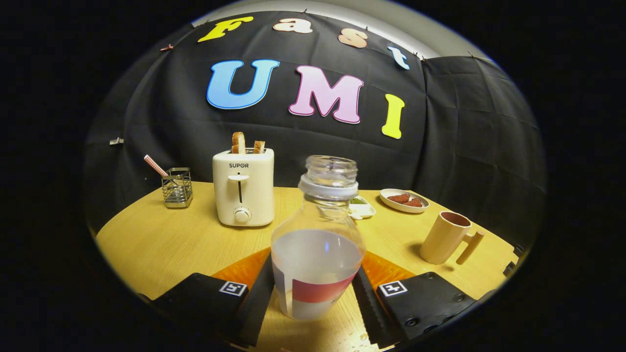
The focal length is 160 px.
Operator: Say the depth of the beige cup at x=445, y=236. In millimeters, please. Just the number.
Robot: 196
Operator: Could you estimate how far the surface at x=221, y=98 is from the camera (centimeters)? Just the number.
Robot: 47.9
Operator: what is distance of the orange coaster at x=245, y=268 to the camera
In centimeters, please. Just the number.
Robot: 9.7
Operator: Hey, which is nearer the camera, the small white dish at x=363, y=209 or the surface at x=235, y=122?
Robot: small white dish at x=363, y=209
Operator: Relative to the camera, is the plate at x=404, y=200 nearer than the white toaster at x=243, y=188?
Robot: nope
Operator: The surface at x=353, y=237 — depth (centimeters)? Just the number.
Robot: 9.3
